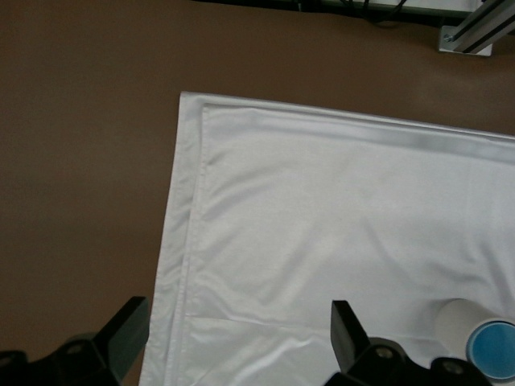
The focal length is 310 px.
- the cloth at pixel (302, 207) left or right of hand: right
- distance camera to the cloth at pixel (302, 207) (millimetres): 510
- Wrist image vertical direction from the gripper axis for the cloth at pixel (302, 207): up
